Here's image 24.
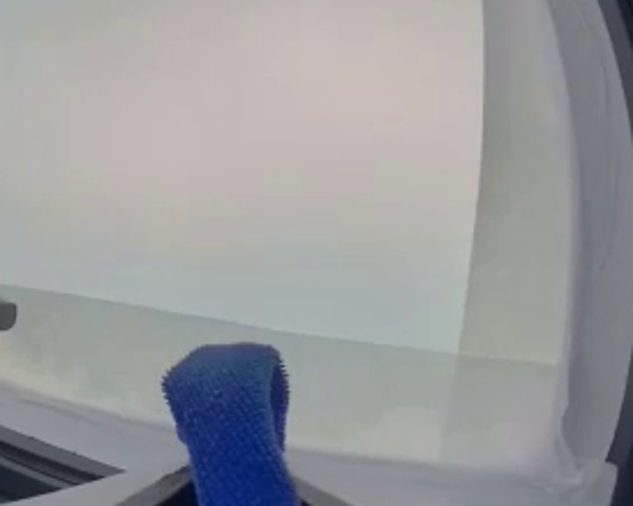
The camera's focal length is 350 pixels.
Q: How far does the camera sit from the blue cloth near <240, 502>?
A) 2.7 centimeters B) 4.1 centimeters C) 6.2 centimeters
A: C)
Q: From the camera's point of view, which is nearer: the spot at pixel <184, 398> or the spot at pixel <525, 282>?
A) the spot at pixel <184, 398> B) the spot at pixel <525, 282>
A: A)
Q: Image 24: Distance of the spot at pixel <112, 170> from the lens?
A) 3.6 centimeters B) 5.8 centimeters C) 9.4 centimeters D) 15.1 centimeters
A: D)
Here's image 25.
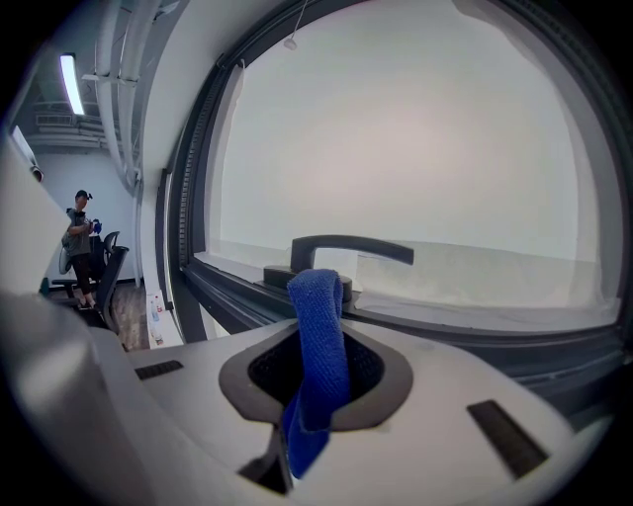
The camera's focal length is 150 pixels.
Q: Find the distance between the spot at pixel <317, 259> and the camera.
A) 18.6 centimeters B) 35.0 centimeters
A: A)
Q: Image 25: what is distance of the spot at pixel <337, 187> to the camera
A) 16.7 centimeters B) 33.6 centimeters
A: A)
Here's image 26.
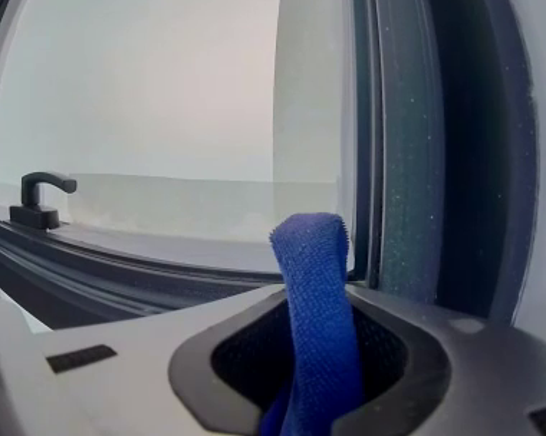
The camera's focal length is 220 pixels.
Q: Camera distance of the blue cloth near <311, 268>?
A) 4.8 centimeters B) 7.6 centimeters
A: B)
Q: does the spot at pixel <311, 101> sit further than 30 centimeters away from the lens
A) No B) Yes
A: A)
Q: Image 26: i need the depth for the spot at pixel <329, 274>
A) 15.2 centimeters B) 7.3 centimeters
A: B)
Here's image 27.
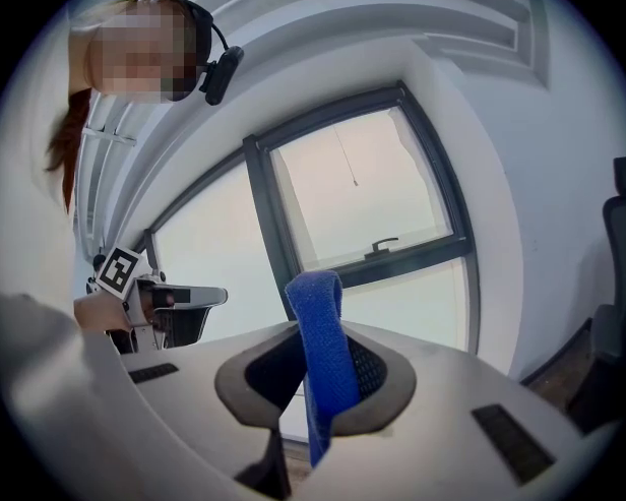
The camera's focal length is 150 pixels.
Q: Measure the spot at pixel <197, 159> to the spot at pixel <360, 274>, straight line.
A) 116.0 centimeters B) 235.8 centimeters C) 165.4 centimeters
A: A)
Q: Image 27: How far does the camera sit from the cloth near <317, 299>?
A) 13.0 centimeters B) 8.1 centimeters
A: B)
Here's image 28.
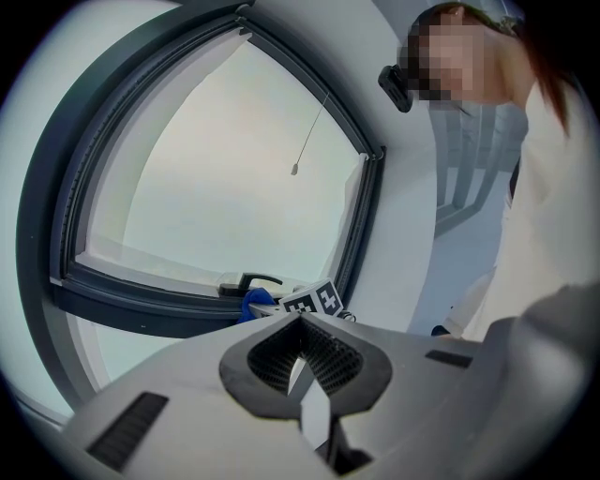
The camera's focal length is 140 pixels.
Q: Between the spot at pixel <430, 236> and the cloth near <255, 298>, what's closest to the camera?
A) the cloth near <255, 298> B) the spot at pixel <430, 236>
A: A)
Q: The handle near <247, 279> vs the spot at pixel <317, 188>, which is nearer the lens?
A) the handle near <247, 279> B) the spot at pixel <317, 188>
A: A)
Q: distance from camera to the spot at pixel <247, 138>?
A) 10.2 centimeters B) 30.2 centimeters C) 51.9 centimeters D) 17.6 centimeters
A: B)
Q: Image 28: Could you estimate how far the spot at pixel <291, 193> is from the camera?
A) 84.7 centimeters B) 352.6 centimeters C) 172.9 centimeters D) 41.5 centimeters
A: D)
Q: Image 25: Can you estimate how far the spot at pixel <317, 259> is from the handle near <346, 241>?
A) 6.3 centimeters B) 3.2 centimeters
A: A)
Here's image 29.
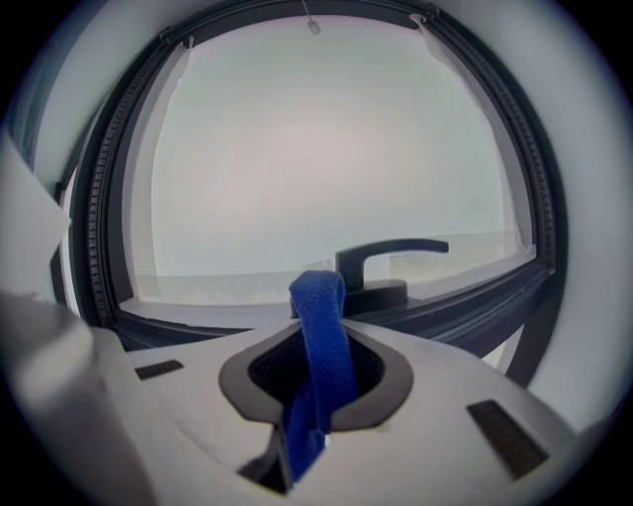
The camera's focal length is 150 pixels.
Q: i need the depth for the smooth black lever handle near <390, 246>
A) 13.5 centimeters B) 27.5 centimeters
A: A)
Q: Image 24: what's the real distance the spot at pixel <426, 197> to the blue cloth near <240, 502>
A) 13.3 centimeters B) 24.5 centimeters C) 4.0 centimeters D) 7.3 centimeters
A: A)
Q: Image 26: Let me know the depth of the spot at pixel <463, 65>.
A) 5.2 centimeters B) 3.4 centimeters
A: A)
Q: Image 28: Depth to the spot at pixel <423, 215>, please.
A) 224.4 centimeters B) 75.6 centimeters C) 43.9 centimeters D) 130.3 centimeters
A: C)
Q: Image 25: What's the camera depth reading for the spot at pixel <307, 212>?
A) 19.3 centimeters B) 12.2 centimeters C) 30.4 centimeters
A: A)
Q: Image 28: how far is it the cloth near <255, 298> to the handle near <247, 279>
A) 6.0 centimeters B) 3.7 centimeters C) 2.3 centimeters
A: A)
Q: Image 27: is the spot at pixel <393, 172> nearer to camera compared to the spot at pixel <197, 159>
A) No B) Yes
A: B)
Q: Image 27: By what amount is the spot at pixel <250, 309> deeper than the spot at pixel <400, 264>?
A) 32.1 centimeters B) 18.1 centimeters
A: A)
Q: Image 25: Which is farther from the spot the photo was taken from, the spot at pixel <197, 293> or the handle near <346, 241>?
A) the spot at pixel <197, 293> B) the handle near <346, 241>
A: A)
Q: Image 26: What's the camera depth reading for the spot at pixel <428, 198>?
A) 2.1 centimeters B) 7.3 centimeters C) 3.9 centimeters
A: B)
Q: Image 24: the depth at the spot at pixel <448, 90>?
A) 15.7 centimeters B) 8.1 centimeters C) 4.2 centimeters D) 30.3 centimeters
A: A)
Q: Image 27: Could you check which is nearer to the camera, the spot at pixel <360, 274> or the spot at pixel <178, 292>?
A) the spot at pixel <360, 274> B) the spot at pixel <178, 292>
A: B)
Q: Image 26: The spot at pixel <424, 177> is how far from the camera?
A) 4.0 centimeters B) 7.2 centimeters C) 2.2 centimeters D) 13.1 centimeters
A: B)
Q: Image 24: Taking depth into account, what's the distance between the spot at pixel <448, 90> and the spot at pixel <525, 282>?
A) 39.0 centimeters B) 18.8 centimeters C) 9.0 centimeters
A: C)
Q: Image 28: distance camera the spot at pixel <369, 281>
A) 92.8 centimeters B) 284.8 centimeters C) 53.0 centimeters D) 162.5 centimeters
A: C)
